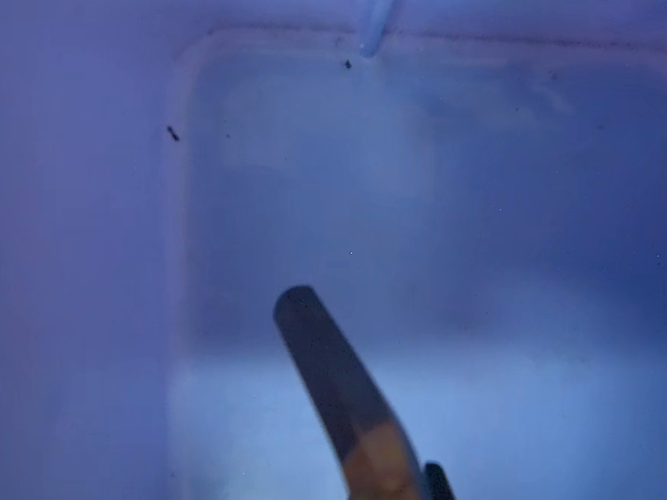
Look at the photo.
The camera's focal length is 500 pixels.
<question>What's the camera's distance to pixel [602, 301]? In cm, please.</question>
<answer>The depth is 13.2 cm.</answer>
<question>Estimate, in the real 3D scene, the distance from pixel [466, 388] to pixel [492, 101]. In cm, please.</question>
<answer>Approximately 7.2 cm.</answer>
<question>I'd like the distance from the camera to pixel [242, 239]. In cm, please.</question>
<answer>13.0 cm from the camera.</answer>
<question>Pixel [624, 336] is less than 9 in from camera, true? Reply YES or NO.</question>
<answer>YES</answer>
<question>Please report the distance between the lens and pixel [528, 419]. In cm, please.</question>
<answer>Pixel [528, 419] sits about 13.7 cm away.</answer>
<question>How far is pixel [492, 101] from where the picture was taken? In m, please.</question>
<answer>The depth is 0.124 m.</answer>
